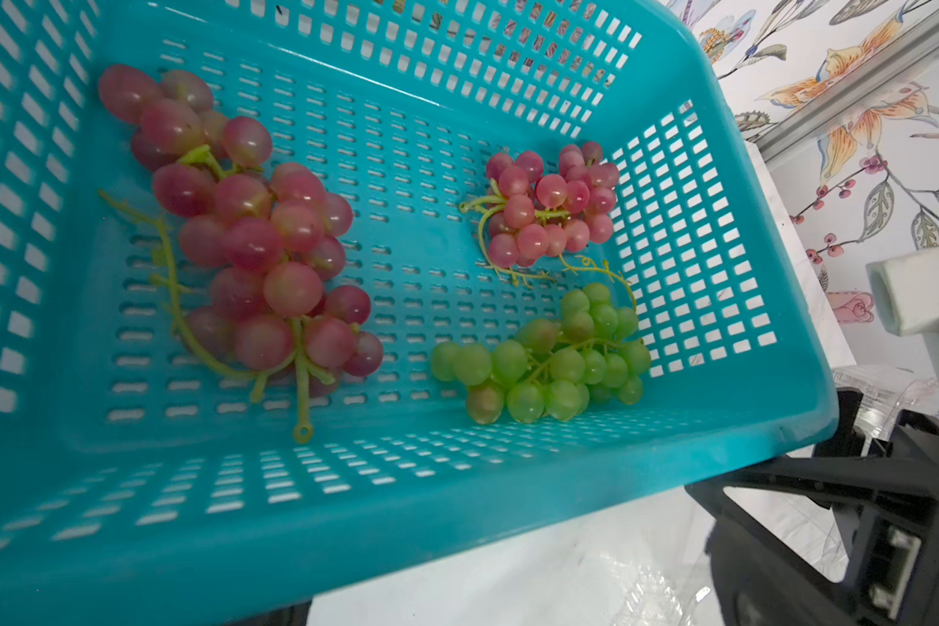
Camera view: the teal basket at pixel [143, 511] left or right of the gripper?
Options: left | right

left

